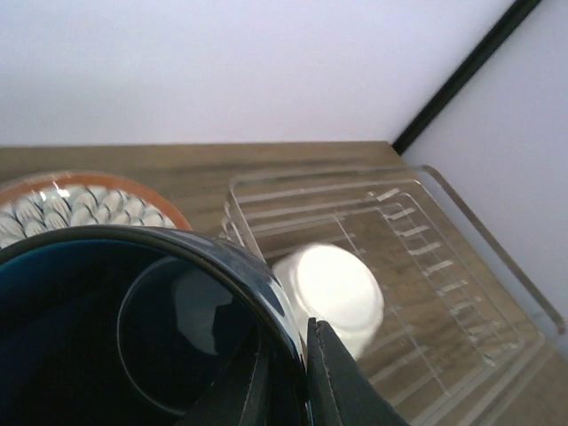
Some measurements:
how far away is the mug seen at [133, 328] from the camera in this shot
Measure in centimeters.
Depth: 14.4 centimeters.
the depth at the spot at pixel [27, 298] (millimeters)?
Roughly 103 millimeters from the viewpoint.
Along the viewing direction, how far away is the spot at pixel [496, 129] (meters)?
About 0.704 meters.
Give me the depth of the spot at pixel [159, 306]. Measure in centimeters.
Its depth is about 14.7 centimeters.
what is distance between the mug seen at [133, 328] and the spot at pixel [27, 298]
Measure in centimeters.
About 4.9 centimeters apart.
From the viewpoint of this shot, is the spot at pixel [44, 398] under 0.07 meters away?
No
